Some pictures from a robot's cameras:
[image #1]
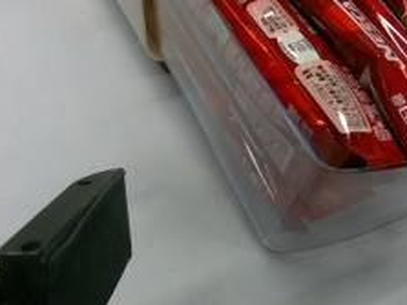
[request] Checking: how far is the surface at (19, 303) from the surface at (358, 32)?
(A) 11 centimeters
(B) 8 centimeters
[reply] A
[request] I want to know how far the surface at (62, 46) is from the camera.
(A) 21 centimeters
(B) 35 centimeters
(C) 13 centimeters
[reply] A
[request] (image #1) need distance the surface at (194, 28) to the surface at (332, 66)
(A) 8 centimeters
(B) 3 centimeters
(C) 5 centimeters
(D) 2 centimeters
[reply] C
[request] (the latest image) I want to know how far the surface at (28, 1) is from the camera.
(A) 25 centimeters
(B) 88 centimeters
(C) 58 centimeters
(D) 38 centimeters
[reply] A
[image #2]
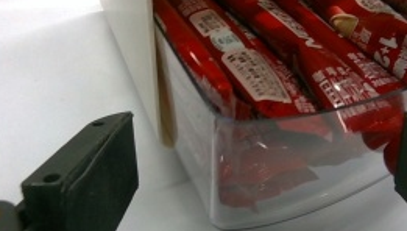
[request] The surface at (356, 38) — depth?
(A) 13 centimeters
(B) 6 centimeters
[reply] A
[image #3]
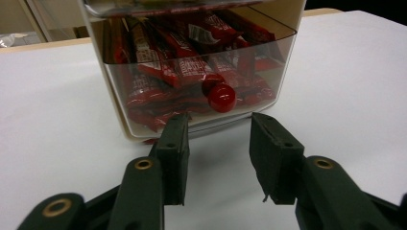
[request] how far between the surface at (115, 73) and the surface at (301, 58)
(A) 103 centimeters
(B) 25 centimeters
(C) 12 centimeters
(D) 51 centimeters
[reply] B
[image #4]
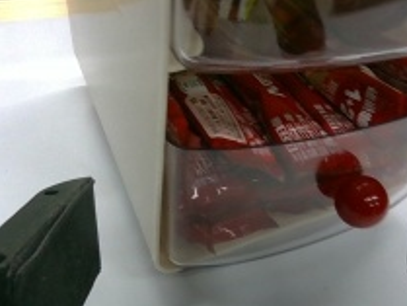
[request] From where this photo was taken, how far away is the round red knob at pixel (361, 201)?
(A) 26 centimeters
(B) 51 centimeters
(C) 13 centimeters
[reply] C
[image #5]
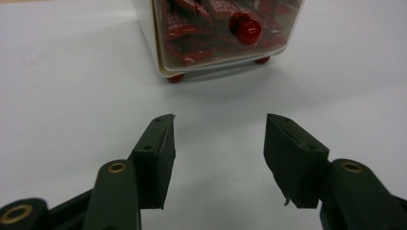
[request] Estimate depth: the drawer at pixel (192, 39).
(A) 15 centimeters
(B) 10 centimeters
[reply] A
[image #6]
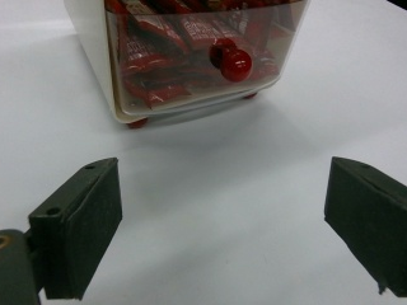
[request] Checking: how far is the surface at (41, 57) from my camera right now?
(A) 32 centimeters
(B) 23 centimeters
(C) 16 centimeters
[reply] B
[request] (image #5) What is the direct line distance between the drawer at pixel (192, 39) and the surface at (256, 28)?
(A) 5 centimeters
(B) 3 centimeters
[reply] A
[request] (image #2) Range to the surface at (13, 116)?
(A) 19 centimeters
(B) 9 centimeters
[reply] A
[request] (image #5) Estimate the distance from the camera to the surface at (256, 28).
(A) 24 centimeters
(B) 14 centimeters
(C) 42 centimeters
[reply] B
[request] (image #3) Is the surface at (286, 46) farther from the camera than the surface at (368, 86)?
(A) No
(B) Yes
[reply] A
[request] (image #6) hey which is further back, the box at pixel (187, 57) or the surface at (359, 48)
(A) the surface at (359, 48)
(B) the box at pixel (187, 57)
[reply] A
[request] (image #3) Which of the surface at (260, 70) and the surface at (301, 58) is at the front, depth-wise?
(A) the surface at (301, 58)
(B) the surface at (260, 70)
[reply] B
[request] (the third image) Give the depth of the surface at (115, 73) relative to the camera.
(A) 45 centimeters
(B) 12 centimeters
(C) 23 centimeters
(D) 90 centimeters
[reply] B
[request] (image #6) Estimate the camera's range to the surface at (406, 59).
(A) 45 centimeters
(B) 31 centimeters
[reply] B
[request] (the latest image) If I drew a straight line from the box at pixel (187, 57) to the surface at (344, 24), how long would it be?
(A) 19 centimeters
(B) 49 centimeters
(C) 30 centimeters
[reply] C
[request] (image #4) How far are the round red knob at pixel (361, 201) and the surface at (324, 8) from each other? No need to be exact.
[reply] 6 centimeters.
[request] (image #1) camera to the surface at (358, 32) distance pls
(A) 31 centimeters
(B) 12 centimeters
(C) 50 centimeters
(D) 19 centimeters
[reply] B
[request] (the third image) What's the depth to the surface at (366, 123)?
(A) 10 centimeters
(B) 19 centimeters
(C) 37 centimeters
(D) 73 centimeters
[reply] B
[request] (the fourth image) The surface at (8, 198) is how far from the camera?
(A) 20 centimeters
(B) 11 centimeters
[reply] A
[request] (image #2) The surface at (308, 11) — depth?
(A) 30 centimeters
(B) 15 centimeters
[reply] B
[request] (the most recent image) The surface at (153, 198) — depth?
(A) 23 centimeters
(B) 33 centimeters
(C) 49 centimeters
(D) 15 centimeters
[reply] D
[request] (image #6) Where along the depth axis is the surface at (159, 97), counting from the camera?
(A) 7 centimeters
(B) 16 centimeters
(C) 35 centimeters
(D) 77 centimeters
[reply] B
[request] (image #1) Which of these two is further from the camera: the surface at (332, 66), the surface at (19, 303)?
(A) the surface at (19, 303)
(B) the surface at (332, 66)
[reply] B
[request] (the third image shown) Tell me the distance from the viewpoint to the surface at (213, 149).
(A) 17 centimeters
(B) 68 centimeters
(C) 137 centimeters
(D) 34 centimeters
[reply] A
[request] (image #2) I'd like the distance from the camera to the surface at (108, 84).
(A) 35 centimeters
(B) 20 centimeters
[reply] B
